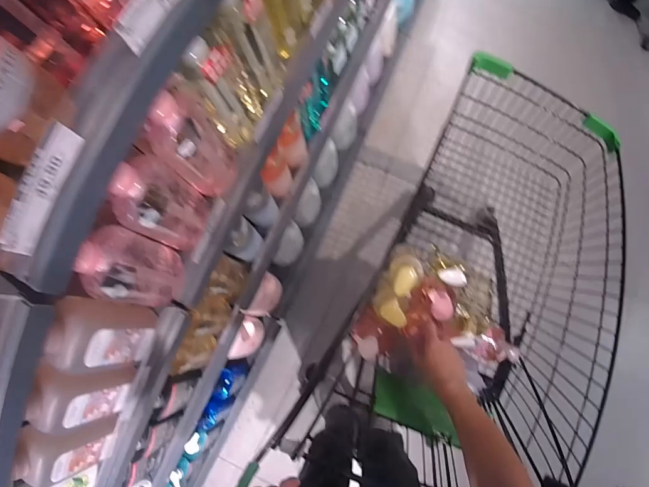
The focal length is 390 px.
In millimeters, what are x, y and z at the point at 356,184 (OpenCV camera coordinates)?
(115, -210, 1354)

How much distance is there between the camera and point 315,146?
0.96m

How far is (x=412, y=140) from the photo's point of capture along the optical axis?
1421 millimetres

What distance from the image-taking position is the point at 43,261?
0.766 feet

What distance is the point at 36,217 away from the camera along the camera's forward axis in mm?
226

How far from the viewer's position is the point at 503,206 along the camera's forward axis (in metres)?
0.88

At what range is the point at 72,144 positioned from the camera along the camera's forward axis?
235 millimetres

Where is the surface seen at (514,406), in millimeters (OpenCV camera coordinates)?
(441, 343, 732)

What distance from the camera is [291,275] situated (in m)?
1.19

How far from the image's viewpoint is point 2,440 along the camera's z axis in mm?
214

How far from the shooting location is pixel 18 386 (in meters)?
0.24

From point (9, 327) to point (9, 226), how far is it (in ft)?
0.29

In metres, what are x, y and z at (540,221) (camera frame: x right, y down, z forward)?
(0.543, -0.068, 0.854)

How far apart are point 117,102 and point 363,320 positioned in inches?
24.37
